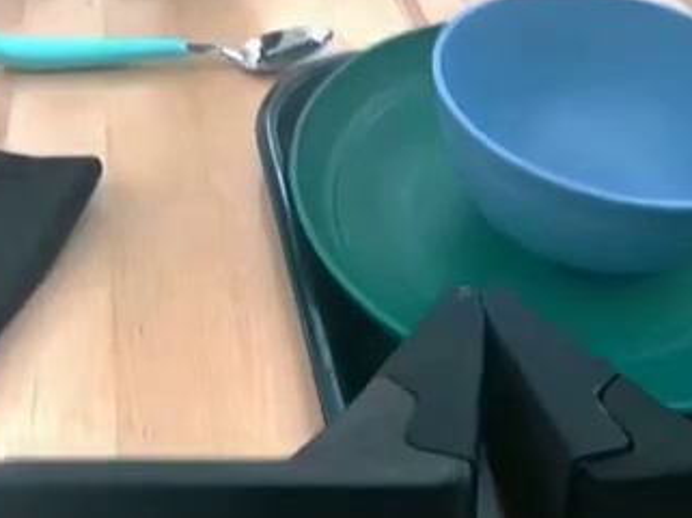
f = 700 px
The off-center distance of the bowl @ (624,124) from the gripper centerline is nine centimetres to the right.
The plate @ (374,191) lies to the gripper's left.
